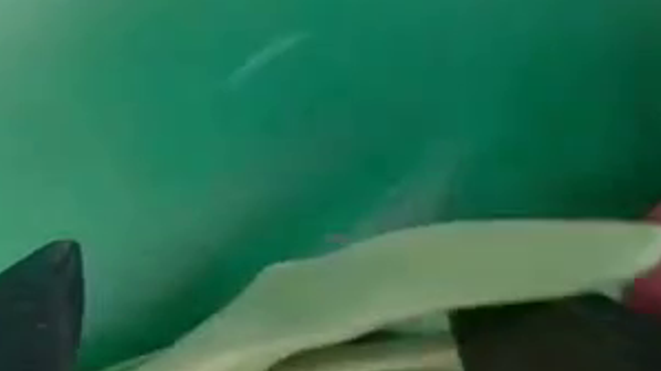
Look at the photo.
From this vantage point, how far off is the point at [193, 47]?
11.3 cm
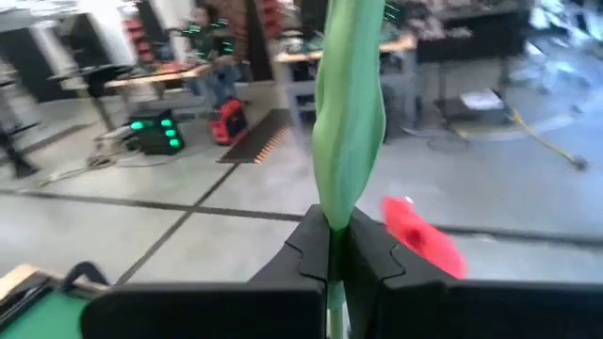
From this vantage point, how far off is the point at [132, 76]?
320.1 cm
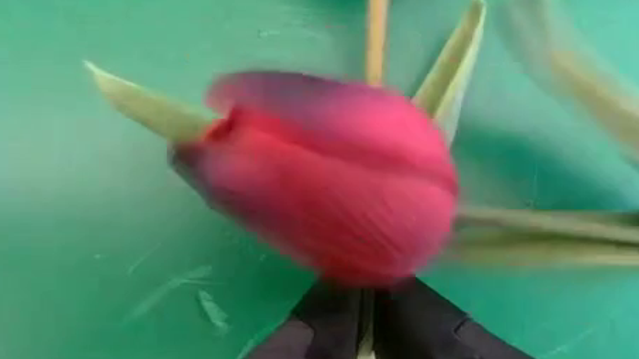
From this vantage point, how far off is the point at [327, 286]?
8.5 cm
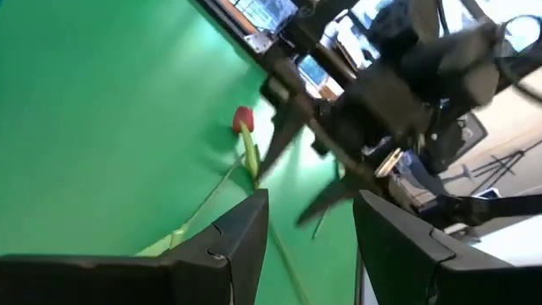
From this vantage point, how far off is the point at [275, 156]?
25.5 cm
